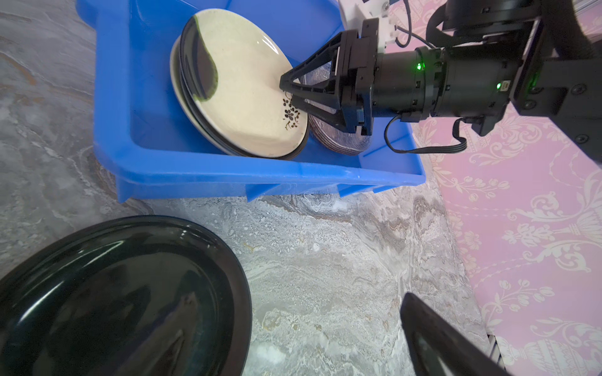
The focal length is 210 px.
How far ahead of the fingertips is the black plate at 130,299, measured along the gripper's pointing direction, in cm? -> 3.0 centimeters along the approach axis.
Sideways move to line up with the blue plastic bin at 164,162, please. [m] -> 0.061 meters left to line up with the blue plastic bin at 164,162.
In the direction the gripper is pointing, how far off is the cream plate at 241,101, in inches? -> About 7.1 inches.
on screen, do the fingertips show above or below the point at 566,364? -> In the image, the fingertips are above the point at 566,364.
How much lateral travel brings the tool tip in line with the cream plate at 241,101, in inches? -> 2.4 inches left or so.
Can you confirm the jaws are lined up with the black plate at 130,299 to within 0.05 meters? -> nope
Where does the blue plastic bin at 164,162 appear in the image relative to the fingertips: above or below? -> In the image, the blue plastic bin at 164,162 is above the fingertips.
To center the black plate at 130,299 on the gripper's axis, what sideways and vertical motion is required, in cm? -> In the end effector's frame, pointing the fingers straight at the black plate at 130,299 calls for a shift of 11.2 centimeters left and 3.9 centimeters down.
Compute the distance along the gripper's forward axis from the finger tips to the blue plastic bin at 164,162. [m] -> 0.028 meters.
